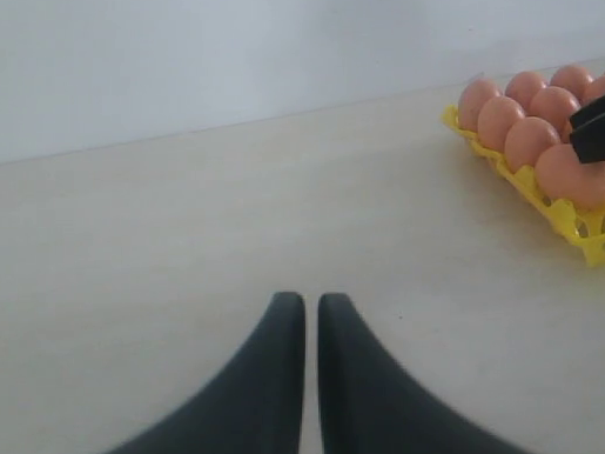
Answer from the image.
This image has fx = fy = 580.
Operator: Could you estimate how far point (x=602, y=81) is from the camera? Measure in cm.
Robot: 48.1cm.
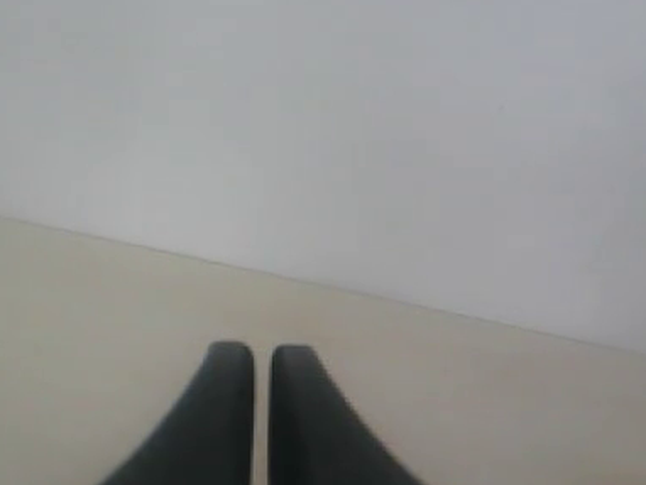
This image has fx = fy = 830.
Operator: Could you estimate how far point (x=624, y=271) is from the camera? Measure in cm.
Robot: 67.3cm.
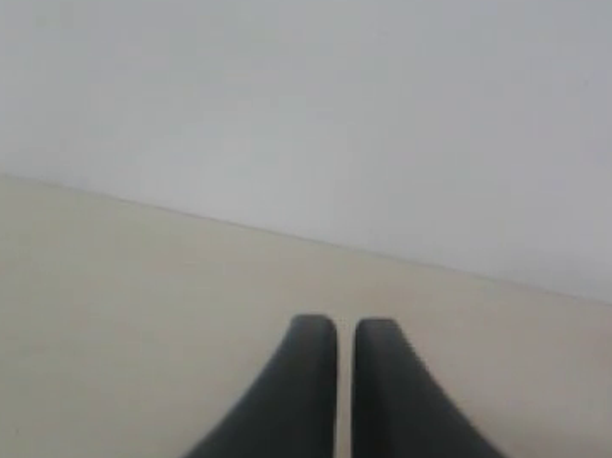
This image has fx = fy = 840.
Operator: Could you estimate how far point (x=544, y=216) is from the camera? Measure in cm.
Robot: 67.5cm.
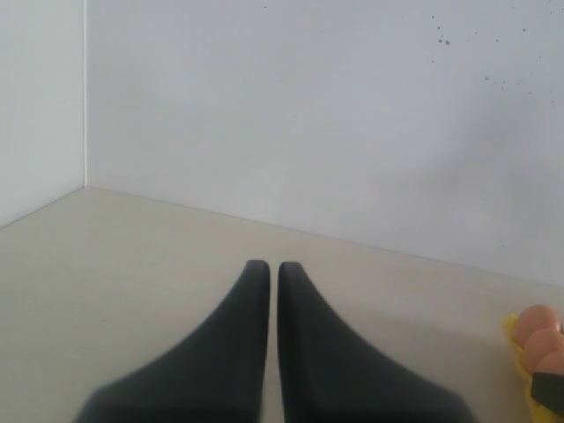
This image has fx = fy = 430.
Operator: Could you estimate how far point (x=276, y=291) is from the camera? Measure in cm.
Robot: 10.1cm.
